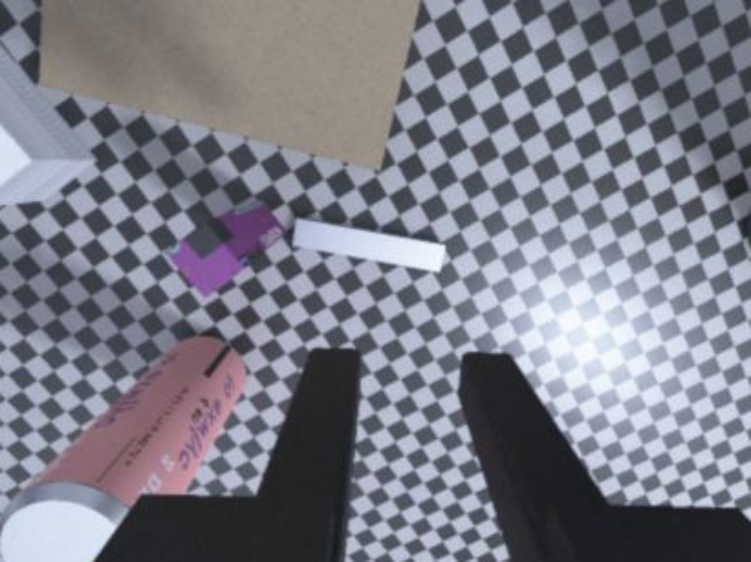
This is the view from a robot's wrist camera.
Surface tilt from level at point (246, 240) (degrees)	90 degrees
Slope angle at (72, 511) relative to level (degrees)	2 degrees
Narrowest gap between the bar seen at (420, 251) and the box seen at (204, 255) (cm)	0.5 centimetres
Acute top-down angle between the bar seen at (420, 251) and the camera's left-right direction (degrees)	10 degrees
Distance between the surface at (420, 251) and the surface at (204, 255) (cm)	12.8 centimetres
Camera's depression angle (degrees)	74 degrees
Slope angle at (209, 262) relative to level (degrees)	0 degrees
